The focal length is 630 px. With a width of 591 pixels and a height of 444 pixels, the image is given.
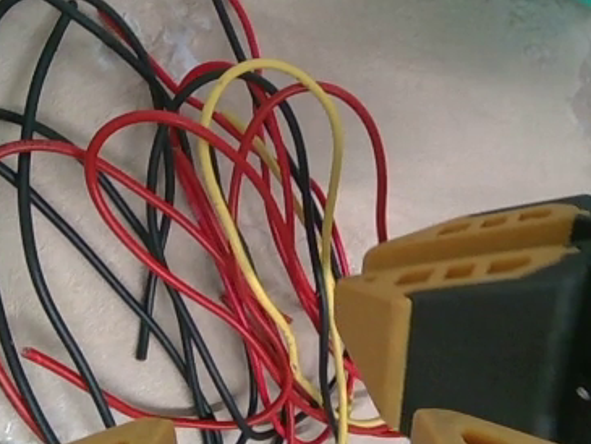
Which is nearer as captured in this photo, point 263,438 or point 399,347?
point 399,347

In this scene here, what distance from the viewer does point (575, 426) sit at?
138mm

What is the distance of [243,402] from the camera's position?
0.246 metres

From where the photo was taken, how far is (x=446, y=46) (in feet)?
1.099

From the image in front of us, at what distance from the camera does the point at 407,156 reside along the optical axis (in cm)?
31.4

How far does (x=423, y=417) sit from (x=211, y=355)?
0.151 metres

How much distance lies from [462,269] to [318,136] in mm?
127

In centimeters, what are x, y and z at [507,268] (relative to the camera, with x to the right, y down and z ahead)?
(5.0, 1.1, 14.9)

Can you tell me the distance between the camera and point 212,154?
0.214 metres

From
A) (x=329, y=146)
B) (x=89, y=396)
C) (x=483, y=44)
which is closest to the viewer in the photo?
(x=89, y=396)

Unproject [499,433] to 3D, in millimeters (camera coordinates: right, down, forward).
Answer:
(27, 28, 83)

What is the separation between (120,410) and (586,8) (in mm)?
429

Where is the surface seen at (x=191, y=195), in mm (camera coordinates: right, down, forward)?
(-36, -9, 218)

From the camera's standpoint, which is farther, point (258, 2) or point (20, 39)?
point (258, 2)

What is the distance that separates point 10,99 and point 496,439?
15.9 cm

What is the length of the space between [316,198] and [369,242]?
49mm

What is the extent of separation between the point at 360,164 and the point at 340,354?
0.291 ft

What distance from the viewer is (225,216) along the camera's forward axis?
0.217 m

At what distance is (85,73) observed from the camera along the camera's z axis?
195 millimetres

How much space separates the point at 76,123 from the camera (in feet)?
0.636

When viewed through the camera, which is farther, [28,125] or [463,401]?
[28,125]

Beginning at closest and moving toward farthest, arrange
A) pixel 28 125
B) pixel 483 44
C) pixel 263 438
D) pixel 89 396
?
pixel 28 125, pixel 89 396, pixel 263 438, pixel 483 44

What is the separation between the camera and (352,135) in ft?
0.933
